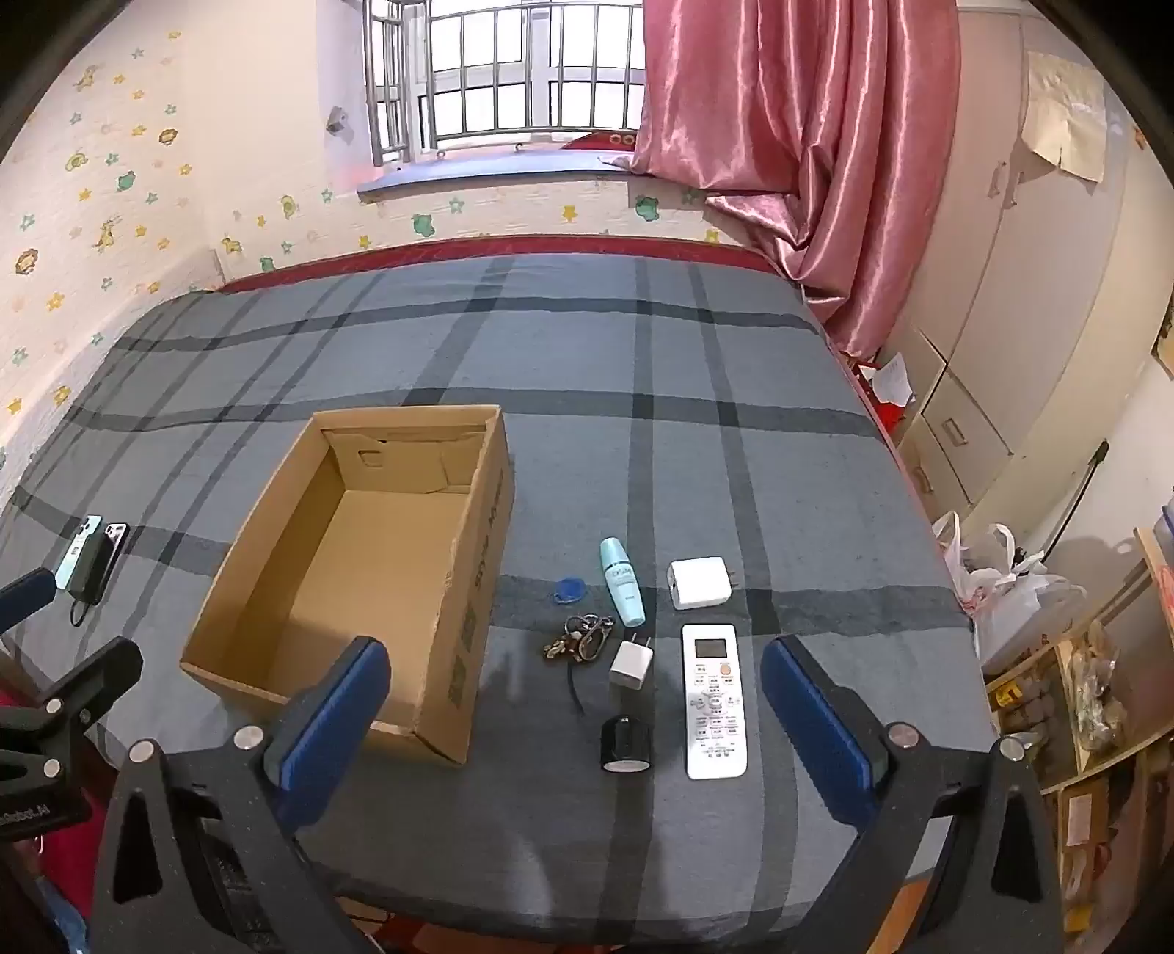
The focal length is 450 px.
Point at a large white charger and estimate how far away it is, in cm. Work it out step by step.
Position in the image: (700, 582)
Endpoints: (696, 558), (702, 608)
Apparent size = √((702 − 696)² + (608 − 558)²) = 50 px
Physical size ≈ 4.5 cm
Depth = focal length × physical size ÷ apparent size = 450 × 4.5 ÷ 50 = 40.5 cm
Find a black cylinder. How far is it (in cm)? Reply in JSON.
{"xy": [624, 745], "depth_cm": 29.0}
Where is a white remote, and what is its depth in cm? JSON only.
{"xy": [715, 701], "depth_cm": 31.9}
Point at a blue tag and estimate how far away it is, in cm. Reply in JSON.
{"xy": [566, 589], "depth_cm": 40.4}
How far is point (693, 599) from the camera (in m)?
0.380
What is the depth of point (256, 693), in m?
0.221
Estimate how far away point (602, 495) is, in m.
0.481
